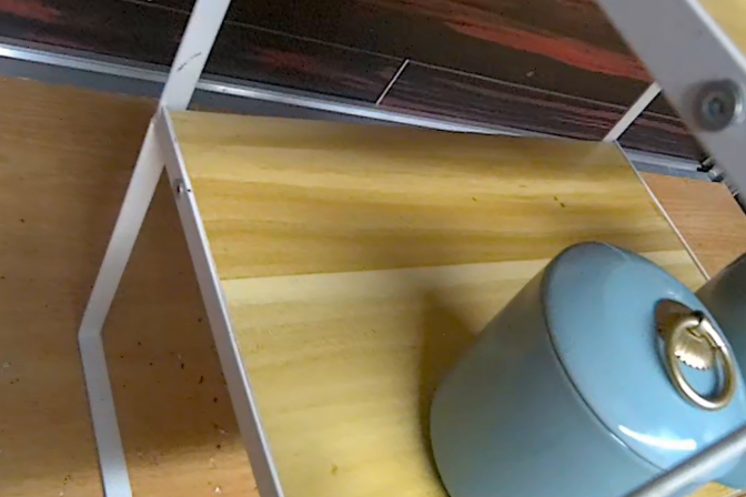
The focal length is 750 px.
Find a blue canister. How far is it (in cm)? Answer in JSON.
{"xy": [591, 387], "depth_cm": 20.2}
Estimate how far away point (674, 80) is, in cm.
12.2
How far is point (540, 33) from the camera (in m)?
0.657
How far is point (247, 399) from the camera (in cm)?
23.9
